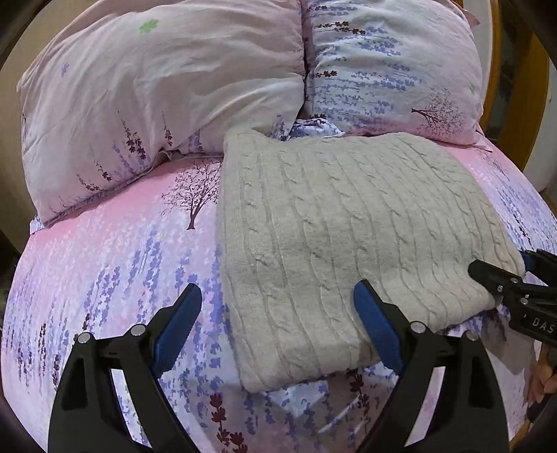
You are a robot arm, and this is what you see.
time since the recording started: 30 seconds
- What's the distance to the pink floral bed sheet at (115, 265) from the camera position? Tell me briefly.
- It's about 16.9 cm away.
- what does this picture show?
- a plump, pale grey-beige fabric item rests on a floral bed with pillows behind it, with black gripper parts reaching in from the edges.
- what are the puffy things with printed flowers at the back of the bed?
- they're pillows.
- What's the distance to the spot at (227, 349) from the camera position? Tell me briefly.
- Estimated at 11.6 cm.
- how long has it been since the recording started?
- it's been 30 seconds.
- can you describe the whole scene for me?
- there's a bed covered in a pink, white and bluish sheet with a floral print, with matching pillows at the back. a puffy grey-beige fabric item sits in the middle of it. black gripper fingers come in from the bottom, and another black mechanical part is at the right edge.
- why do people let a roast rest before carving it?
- resting helps the meat hold on to its juices when it's cut.
